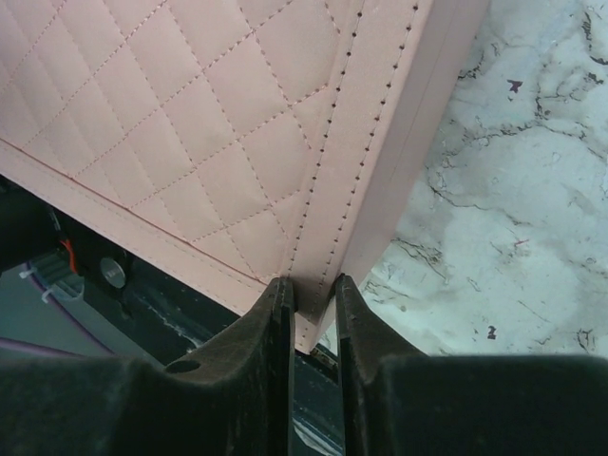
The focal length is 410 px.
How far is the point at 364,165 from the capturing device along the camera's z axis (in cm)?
11.1

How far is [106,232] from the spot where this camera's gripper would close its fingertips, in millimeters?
101

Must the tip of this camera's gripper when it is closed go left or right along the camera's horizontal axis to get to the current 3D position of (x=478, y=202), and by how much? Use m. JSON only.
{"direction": "right", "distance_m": 0.085}

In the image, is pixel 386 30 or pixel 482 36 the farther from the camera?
pixel 482 36

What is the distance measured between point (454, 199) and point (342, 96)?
0.128 m

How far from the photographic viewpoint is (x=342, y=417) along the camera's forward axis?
1.062 feet

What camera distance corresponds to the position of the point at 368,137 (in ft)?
0.353

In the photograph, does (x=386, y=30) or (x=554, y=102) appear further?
(x=554, y=102)

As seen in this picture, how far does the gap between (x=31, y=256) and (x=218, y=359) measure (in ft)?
1.234

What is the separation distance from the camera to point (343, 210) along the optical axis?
11.9cm

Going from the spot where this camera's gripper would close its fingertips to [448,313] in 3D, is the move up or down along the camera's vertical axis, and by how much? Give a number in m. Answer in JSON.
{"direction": "down", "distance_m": 0.032}

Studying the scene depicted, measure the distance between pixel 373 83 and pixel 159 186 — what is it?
96mm

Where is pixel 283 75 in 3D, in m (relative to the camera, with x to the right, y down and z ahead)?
(-0.006, -0.043, 0.117)

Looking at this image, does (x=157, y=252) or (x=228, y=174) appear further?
(x=157, y=252)

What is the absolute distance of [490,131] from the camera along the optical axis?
0.626 ft

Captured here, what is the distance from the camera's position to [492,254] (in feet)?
0.703

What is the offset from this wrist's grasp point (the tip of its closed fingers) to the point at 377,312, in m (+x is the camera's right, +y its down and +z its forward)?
(0.044, 0.035, 0.117)

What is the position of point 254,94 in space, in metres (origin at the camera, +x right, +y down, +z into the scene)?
(-0.015, -0.040, 0.124)

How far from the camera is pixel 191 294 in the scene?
1.151 ft

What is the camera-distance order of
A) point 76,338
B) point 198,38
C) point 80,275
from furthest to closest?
1. point 76,338
2. point 80,275
3. point 198,38

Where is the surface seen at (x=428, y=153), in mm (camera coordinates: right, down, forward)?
(65, -38, 209)

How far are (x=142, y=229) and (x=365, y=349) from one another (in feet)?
0.420

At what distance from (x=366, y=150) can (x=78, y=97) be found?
12.0cm

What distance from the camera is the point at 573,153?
7.00 inches

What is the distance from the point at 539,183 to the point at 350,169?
126mm

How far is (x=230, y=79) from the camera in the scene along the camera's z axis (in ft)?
0.413

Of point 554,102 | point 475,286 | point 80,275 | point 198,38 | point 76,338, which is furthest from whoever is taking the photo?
point 76,338
